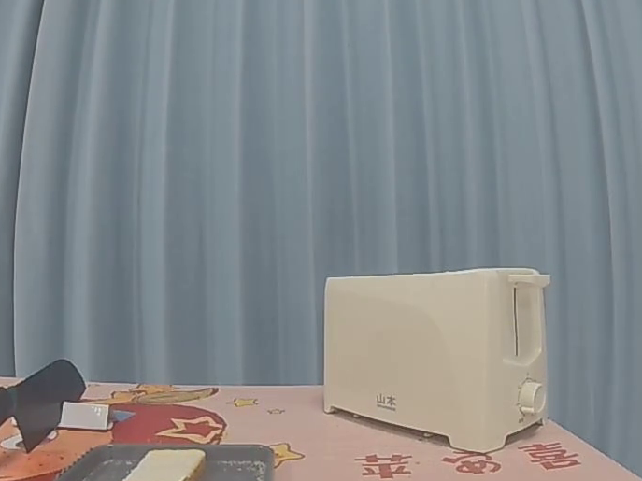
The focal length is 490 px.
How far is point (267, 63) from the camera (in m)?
1.224
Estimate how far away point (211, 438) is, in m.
0.456
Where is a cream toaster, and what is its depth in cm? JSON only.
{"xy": [445, 352], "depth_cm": 41.9}
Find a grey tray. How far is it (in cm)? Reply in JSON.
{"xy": [239, 472], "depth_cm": 35.7}
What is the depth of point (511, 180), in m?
1.177
